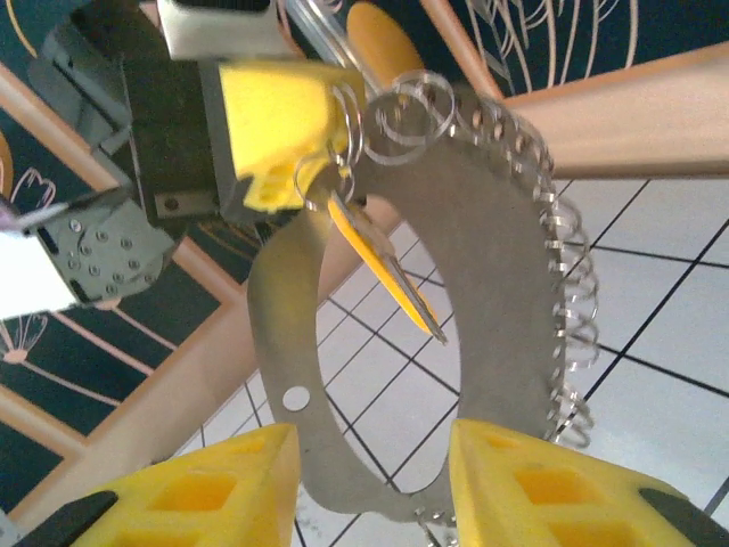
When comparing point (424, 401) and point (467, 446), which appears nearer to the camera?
point (467, 446)

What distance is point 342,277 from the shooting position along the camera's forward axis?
32.28 inches

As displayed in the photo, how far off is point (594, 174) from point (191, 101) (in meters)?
0.524

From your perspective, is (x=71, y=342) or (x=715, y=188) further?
(x=71, y=342)

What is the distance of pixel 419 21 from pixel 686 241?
0.419 m

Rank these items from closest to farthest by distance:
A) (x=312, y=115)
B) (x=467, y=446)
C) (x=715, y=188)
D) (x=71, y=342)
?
(x=467, y=446) < (x=312, y=115) < (x=715, y=188) < (x=71, y=342)

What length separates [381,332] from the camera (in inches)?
23.48

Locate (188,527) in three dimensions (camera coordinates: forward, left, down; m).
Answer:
(0.058, 0.023, 0.032)

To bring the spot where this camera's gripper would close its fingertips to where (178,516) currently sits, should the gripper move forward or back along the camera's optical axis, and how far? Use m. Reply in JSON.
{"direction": "back", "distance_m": 0.034}

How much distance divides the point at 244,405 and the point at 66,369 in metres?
0.288

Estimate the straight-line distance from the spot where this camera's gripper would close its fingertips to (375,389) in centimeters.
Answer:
43.2

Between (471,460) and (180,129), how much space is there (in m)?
0.167

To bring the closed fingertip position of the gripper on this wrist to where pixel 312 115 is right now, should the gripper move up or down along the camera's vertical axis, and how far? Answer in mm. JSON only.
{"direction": "up", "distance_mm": 83}

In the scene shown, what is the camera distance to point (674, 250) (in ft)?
1.250

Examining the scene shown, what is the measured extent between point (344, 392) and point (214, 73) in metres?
0.457

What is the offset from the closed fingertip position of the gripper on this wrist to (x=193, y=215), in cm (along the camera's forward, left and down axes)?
(9.6, 7.4, -6.1)

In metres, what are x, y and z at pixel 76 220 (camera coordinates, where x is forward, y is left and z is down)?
(0.248, 0.159, -0.032)

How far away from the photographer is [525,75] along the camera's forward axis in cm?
52.2

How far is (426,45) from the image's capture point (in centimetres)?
61.0

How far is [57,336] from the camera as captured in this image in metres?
0.691

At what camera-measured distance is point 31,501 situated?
2.359 ft

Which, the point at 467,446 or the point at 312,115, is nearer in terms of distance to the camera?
the point at 467,446

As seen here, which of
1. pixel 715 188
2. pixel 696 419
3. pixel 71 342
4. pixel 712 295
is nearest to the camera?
pixel 696 419

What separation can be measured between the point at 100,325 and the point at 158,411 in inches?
7.03

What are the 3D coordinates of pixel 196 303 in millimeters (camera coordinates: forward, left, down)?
(764, 285, 43)

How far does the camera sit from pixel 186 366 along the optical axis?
0.776 m

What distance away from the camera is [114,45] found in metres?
0.227
